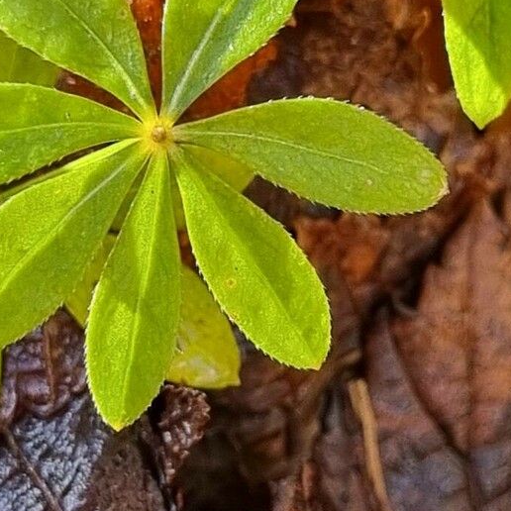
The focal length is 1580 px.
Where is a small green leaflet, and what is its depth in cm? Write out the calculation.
Location: (136, 305)
Endpoints: (116, 428), (161, 154)
Apparent size = √((161 - 116)² + (428 - 154)²) = 278 px
Actual size ≈ 2.7 cm
Distance from the camera = focal length · actual size / apparent size = 1580 · 2.7 / 278 = 15.3 cm
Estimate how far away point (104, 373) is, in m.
0.151
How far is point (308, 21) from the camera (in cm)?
19.1
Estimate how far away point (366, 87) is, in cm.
19.3
